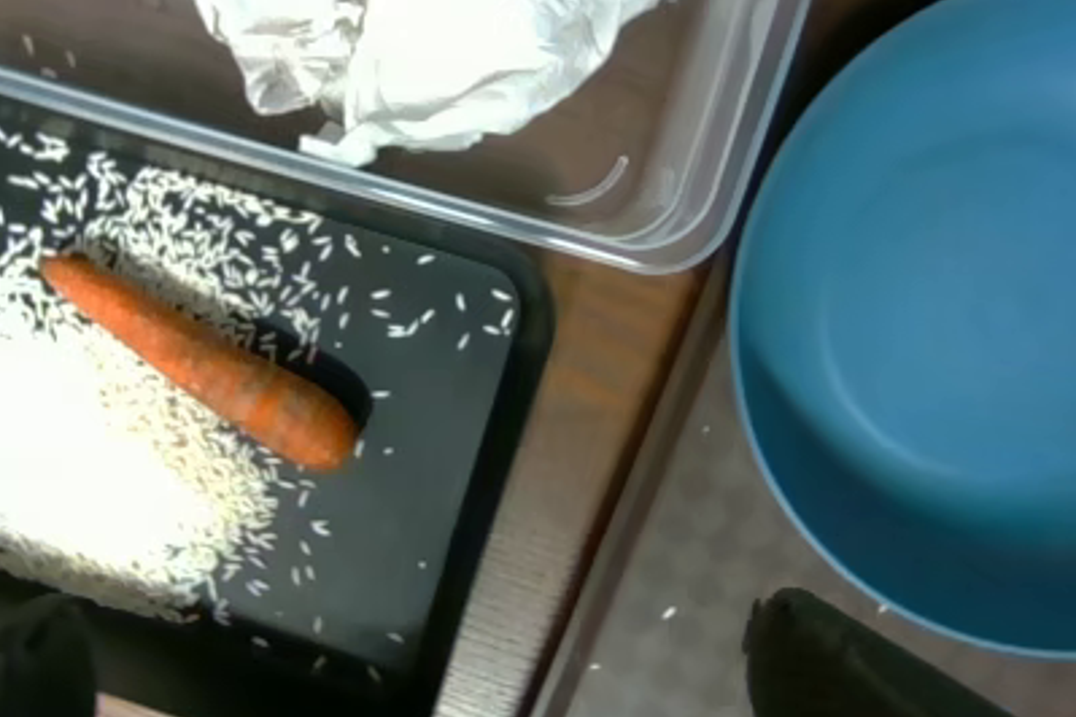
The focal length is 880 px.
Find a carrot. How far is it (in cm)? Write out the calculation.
Pixel: (260, 397)
Edges: (47, 282), (349, 449)
Apparent size = sqrt((349 - 47)^2 + (449 - 282)^2) = 345 px
True size: about 12.6 cm
Depth = focal length * true size / apparent size = 880 * 12.6 / 345 = 32.1 cm
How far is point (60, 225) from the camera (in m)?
0.328
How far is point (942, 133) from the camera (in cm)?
29.4
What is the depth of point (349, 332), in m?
0.321
